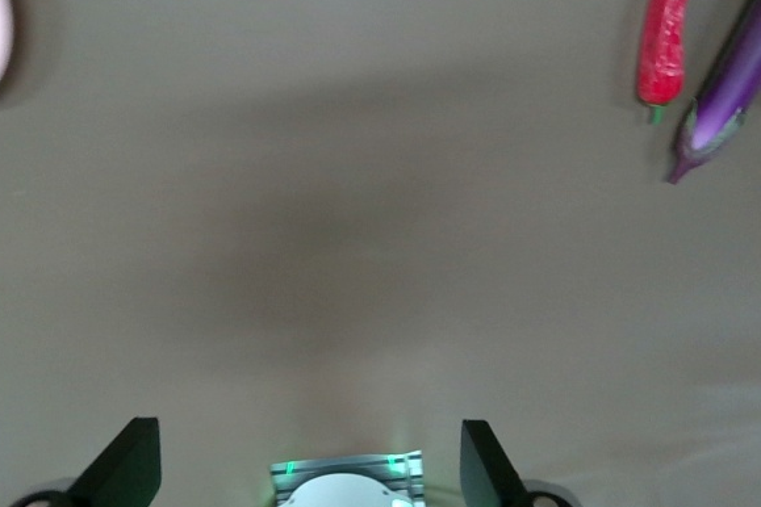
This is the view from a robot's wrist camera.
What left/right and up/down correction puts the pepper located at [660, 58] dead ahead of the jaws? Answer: Right 10.6 inches; up 7.4 inches.
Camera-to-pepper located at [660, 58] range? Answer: 16.3 inches.
